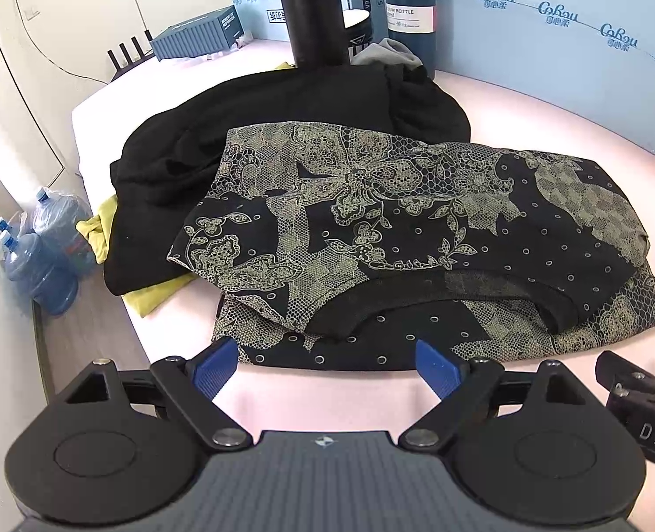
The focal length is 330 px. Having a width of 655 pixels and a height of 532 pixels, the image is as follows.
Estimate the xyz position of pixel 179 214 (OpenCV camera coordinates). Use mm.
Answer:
(-116, -41, 237)

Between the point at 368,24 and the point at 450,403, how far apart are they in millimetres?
500

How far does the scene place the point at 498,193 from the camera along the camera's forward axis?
0.759 ft

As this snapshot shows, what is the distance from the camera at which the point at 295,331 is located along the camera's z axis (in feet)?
0.60

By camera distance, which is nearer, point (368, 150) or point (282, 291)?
point (282, 291)

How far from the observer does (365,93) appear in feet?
0.92

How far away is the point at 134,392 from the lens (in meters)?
0.08

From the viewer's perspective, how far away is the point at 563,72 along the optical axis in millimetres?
294

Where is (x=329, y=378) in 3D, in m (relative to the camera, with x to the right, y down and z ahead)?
(0.001, 0.064, 0.179)

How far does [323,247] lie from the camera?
22.1 centimetres

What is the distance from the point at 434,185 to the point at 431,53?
26.1 cm

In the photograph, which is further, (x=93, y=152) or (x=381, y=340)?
(x=93, y=152)

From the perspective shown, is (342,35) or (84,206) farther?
(84,206)

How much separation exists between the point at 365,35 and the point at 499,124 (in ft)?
0.77

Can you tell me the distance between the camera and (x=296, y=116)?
0.27 metres

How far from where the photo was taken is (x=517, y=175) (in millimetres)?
238

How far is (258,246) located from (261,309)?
0.166 ft

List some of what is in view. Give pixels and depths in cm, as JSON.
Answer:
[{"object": "patterned garment", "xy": [412, 240], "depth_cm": 22.6}, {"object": "yellow-green cloth", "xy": [149, 293], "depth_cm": 21.7}]
